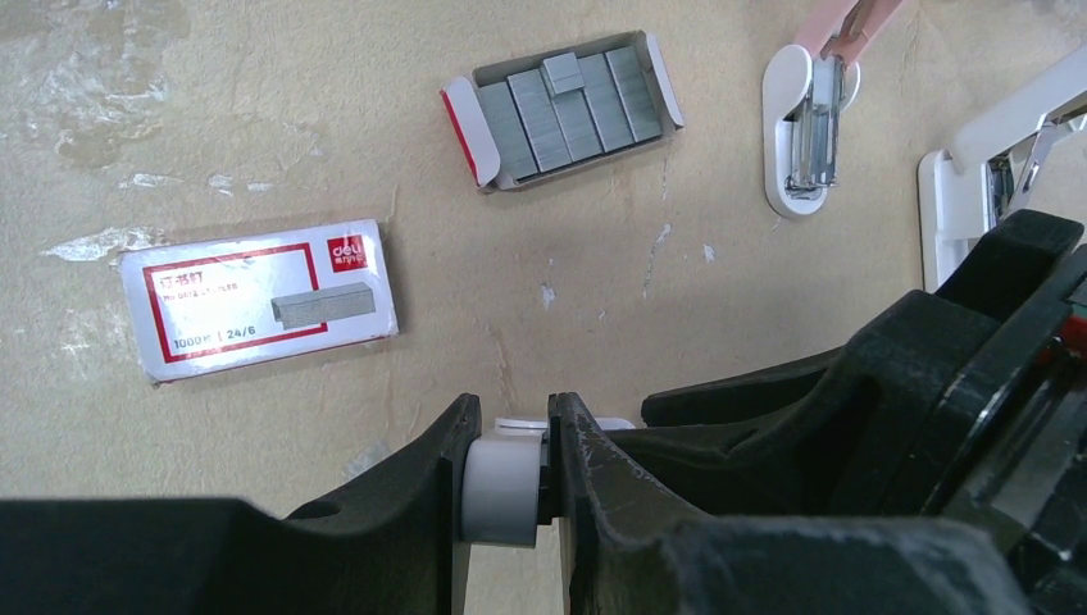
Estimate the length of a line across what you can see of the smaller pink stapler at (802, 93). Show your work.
True size ≈ 3.3 cm
Opposite edges: (764, 79), (843, 108)
Apparent size = √((843 - 764)² + (108 - 79)²) = 84 px
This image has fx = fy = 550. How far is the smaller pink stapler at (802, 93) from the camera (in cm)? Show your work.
Distance from the camera = focal length × true size / apparent size = 550 × 3.3 / 84 = 21.6 cm
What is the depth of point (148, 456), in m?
0.163
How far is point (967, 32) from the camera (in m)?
0.273
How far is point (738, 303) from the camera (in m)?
0.230
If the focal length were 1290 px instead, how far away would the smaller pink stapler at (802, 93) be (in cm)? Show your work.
Distance from the camera = focal length × true size / apparent size = 1290 × 3.3 / 84 = 50.7 cm
